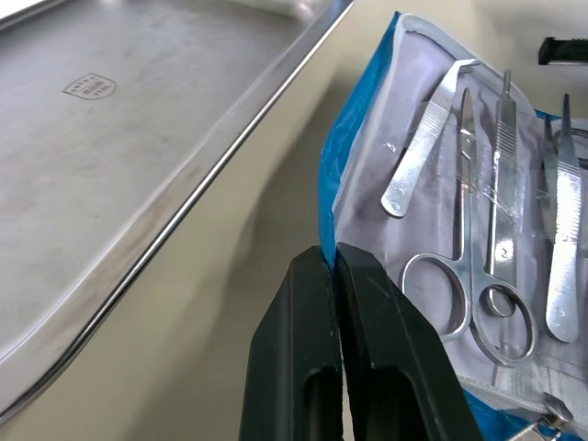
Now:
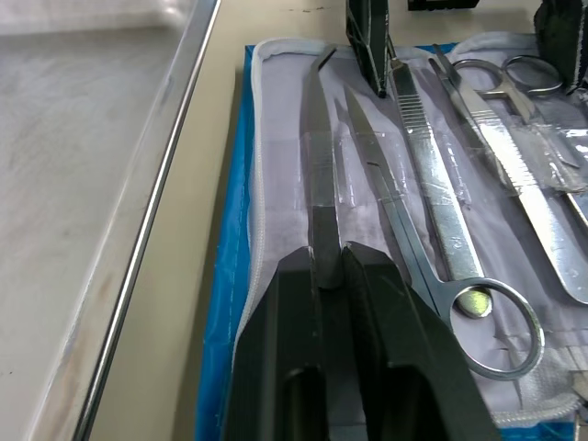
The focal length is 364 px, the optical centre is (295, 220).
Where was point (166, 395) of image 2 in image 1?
[202, 276]
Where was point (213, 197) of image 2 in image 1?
[289, 153]
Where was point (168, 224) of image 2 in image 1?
[247, 160]
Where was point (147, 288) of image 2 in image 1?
[214, 198]
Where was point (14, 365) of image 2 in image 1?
[98, 213]
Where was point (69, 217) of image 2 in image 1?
[172, 128]
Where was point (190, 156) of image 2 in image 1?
[281, 118]
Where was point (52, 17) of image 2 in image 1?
out of view
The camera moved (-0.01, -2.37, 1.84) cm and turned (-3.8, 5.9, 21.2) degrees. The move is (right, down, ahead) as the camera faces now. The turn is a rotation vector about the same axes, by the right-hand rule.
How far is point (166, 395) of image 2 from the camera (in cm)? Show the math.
Match in image 1: (202, 276)
Lens distortion: small
Without the rotation = (202, 276) rotated by (3.8, -5.9, -21.2) degrees = (186, 290)
Parallax in y = 290 - 395 = -105 px
Pixels from centre = 290 - 220 = 70 px
Depth = (focal length × move down - pixels from centre × move ahead) / parallax = (364 × (-2.37) - 70 × 1.84) / (-105) = (-862.68 - 128.8) / (-105) = -991.48 / (-105) = 9.4 cm
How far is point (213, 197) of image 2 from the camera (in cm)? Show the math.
Match in image 1: (289, 153)
Lens distortion: small
Without the rotation = (289, 153) rotated by (3.8, -5.9, -21.2) degrees = (223, 141)
Parallax in y = 141 - 197 = -56 px
Pixels from centre = 141 - 220 = -79 px
Depth = (focal length × move down - pixels from centre × move ahead) / parallax = (364 × (-2.37) - (-79) × 1.84) / (-56) = (-862.68 - (-145.36)) / (-56) = -717.32 / (-56) = 12.8 cm
